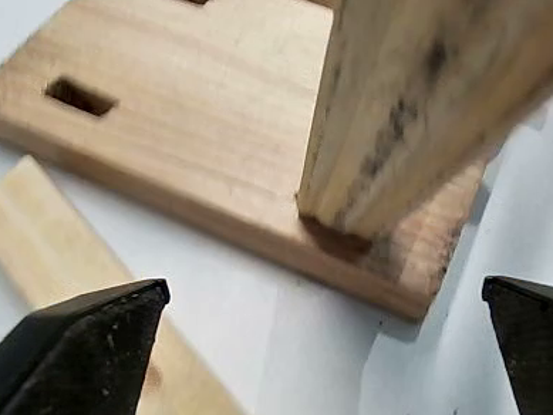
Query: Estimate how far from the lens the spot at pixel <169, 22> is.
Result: 0.238 m
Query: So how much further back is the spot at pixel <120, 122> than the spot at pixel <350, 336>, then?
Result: 0.029 m
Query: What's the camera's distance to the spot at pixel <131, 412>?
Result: 0.082 m
